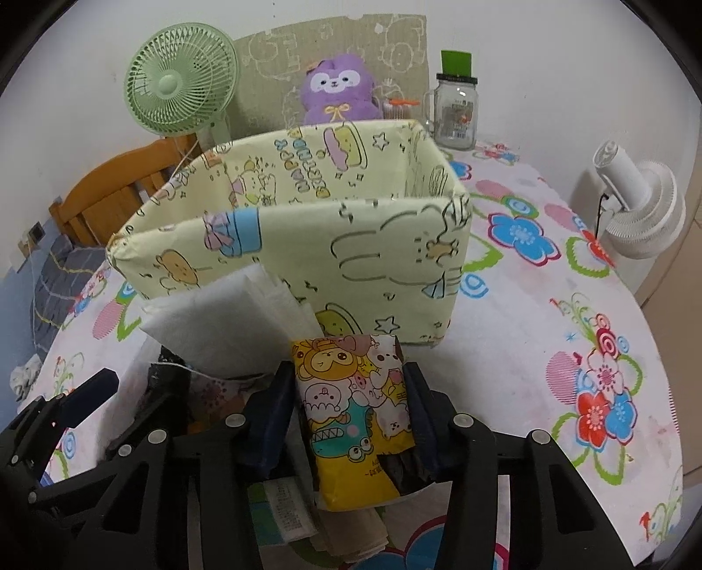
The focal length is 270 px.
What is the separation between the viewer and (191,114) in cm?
30.7

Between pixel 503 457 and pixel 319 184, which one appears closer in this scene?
pixel 503 457

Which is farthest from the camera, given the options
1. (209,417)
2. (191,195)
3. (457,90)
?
(457,90)

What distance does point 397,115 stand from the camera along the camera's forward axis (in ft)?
1.356

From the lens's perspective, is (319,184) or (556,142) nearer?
(319,184)

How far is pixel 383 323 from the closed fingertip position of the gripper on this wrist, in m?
0.034

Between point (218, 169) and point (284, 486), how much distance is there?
25.6 centimetres

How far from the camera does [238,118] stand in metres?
0.493

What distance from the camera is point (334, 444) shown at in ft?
0.275

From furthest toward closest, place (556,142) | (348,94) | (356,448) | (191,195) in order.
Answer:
(556,142), (348,94), (191,195), (356,448)

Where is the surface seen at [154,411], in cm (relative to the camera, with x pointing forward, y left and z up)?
(9.7, 9.3, -5.3)

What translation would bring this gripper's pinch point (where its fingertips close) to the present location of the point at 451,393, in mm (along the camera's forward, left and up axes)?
(12, -58, -17)

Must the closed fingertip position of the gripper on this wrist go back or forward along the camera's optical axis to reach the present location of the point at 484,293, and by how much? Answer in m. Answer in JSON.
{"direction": "forward", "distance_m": 0.055}

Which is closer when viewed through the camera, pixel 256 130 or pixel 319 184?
pixel 319 184

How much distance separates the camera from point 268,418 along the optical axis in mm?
79

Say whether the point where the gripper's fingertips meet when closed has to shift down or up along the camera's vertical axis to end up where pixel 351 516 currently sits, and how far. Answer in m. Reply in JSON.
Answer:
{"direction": "down", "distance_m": 0.060}

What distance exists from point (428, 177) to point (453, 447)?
0.130 meters

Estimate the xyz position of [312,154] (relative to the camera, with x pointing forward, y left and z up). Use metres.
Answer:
(0.211, 0.032, 0.128)

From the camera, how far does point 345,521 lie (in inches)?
3.57

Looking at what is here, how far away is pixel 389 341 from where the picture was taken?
0.386 ft

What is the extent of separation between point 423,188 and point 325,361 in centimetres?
11.3

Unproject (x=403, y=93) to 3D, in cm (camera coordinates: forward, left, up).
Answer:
(43.8, -11.5, 43.7)

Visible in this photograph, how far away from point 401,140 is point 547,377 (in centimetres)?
21.2

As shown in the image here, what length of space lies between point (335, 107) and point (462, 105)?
21.6 cm

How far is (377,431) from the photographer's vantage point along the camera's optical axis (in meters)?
0.090

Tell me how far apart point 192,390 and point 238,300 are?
0.343 feet

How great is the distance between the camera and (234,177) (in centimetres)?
22.8
